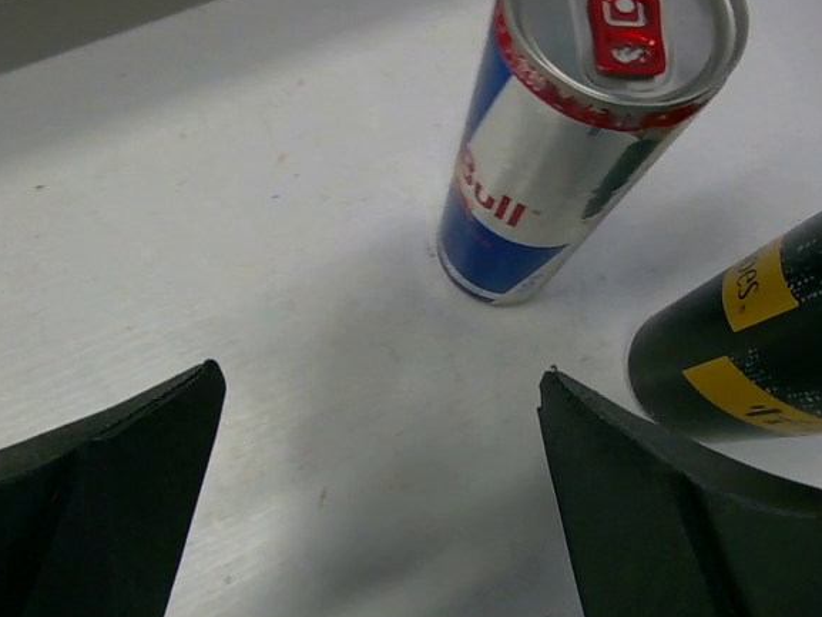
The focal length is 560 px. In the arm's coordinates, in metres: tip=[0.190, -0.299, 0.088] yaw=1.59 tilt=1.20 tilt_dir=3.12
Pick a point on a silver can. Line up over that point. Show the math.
Silver can: at (574, 126)
Spot straight below the gripper: (370, 417)
Gap right in the image: about 0.039 m
Gap up in the image: about 0.045 m
Image right, in the arm's axes = (cos(yaw), sin(yaw)) = (cos(1.59), sin(1.59)) = (-0.019, 1.000)
Image up, in the arm's axes = (-sin(yaw), cos(yaw)) = (-1.000, -0.019)
Move = gap right * image right + gap up * image up = 0.039 * (-0.019, 1.000) + 0.045 * (-1.000, -0.019) = (-0.046, 0.038) m
Target = tip + move = (0.190, -0.299) + (-0.046, 0.038) = (0.144, -0.261) m
Distance to move = sqrt((-0.046)^2 + 0.038^2) = 0.060 m
Lined up to begin with (within 0.02 m)? 0.060 >= 0.02, so no
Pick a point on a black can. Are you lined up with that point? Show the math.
Black can: at (760, 339)
Spot straight below the gripper: (370, 417)
Gap right in the image: about 0.099 m
Gap up in the image: about 0.010 m
Image right, in the arm's axes = (cos(yaw), sin(yaw)) = (cos(1.59), sin(1.59)) = (-0.019, 1.000)
Image up, in the arm's axes = (-sin(yaw), cos(yaw)) = (-1.000, -0.019)
Move = gap right * image right + gap up * image up = 0.099 * (-0.019, 1.000) + 0.010 * (-1.000, -0.019) = (-0.012, 0.099) m
Target = tip + move = (0.190, -0.299) + (-0.012, 0.099) = (0.178, -0.200) m
Distance to move = sqrt((-0.012)^2 + 0.099^2) = 0.100 m
Lined up (within 0.02 m)? 0.100 >= 0.02, so no
